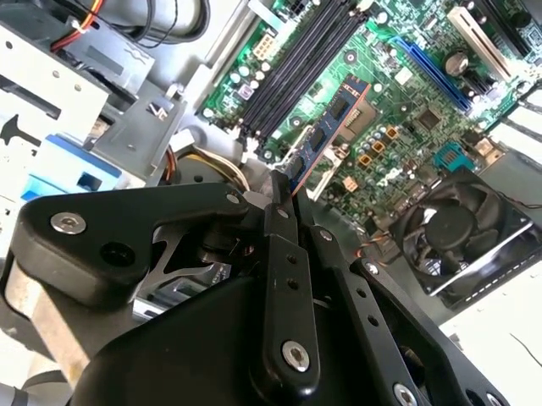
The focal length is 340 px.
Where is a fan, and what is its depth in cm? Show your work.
Pixel: (457, 229)
Edges: (417, 279), (509, 202)
Size in the image = √((509 − 417)² + (279 − 202)²) = 120 px
Physical size ≈ 9.2 cm
Distance = focal length × physical size ÷ size in the image = 340 × 9.2 ÷ 120 = 26.1 cm
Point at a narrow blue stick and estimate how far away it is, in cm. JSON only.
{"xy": [329, 127], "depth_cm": 14.4}
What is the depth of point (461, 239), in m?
0.270
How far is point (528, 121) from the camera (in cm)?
31.3
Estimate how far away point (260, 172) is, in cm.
36.5
